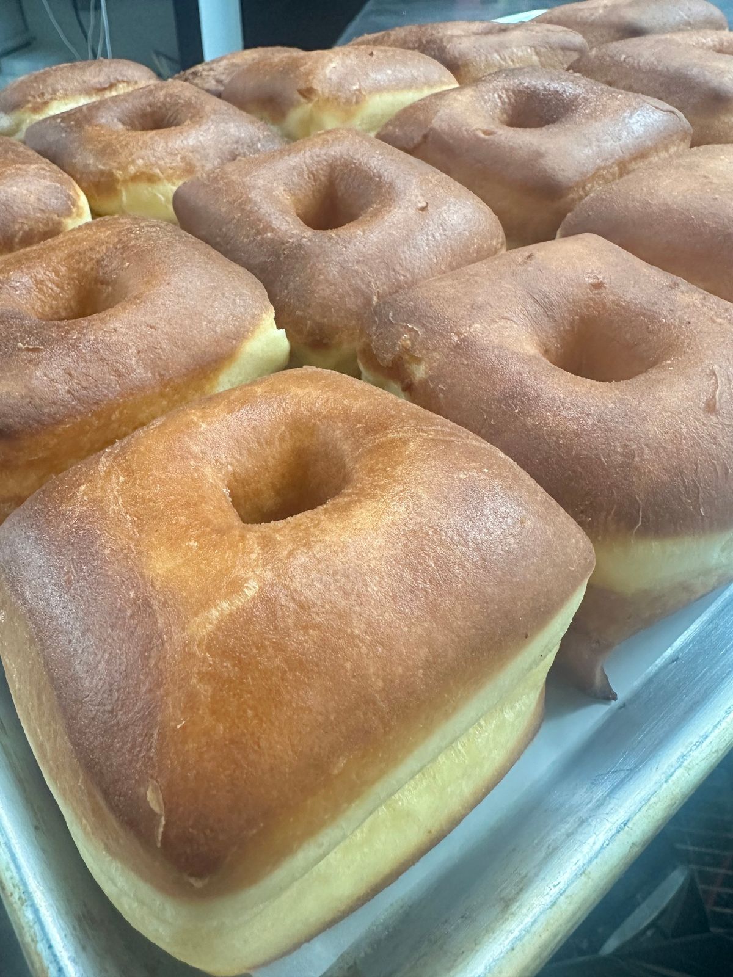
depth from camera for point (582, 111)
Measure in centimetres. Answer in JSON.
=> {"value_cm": 39.0}
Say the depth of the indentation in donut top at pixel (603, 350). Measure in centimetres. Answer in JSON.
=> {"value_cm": 29.4}
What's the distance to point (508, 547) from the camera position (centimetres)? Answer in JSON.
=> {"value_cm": 23.3}
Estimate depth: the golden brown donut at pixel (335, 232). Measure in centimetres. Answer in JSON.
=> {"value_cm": 32.5}
